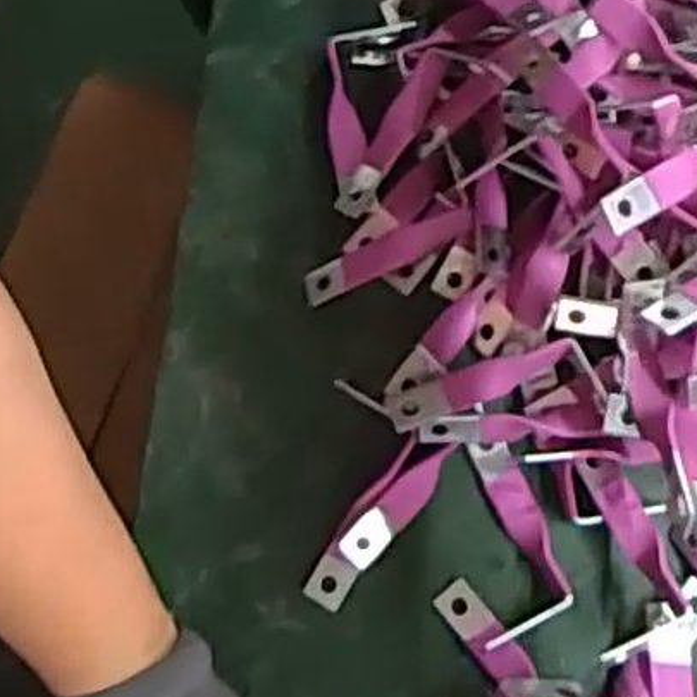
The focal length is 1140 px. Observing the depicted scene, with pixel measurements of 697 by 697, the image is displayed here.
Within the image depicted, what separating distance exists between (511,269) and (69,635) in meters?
0.217

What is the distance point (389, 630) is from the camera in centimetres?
46.6

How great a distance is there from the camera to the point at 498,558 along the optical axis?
46.9 cm

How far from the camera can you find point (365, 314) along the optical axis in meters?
0.482

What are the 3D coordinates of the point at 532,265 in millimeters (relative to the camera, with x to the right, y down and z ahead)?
(74, -34, 455)

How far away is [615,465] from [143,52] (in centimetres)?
76.3

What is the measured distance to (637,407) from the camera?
1.408 feet

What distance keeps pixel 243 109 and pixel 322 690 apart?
0.245 meters

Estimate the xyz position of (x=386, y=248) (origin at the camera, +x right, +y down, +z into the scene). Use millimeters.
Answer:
(16, -43, 478)

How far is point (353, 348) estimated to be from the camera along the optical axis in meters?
0.479

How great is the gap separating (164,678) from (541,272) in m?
0.207

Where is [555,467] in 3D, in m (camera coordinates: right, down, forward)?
(0.085, 0.048, 0.469)

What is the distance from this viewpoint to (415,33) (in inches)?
19.89

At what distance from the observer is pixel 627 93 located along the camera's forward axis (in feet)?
1.501

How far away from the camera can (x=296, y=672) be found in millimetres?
463

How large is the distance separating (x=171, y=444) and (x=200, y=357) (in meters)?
0.038

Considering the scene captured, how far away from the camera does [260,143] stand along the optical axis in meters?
0.495

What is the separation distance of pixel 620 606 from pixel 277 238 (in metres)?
0.205
